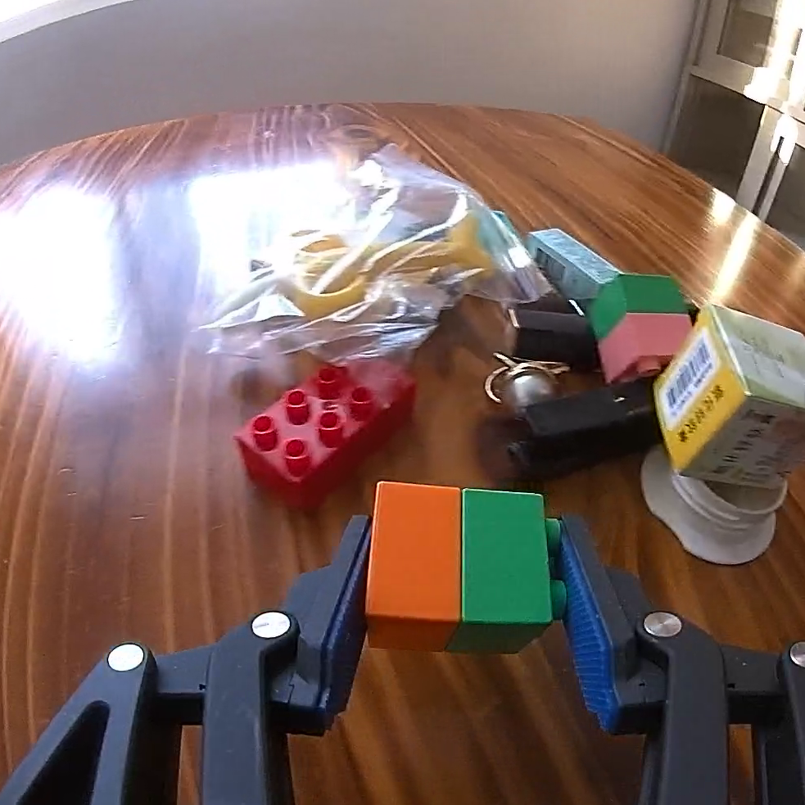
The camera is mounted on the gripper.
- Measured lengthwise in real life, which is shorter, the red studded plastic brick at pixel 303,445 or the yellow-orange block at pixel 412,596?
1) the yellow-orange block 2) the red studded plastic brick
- 1) the yellow-orange block
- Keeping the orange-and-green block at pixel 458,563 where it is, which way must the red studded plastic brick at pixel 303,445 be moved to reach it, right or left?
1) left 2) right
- 2) right
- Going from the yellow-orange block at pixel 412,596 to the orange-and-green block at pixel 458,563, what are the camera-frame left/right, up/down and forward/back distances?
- Right 0.4 inches, up 0.2 inches and forward 0.2 inches
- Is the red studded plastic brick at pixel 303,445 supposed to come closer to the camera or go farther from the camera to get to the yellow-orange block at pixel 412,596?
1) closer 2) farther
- 1) closer
